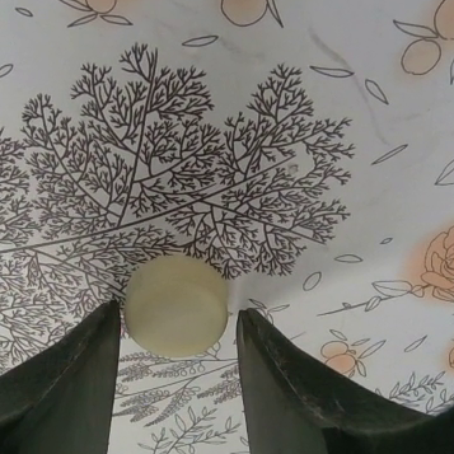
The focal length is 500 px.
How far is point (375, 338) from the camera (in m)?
0.160
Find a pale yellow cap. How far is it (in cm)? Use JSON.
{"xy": [176, 307], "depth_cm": 13.8}
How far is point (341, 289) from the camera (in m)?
0.149
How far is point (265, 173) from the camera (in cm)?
12.8
